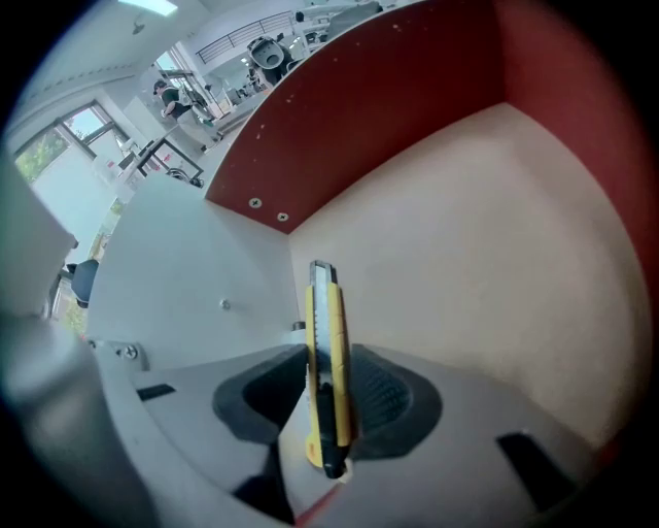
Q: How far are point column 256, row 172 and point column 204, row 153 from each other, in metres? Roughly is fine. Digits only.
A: 3.90
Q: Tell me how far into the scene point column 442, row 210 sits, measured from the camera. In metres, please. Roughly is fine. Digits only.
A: 0.08
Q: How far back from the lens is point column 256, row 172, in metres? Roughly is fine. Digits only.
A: 0.10
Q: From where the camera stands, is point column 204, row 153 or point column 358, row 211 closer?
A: point column 358, row 211
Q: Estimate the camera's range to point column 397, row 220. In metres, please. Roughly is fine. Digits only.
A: 0.10
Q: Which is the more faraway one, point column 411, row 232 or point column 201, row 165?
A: point column 201, row 165
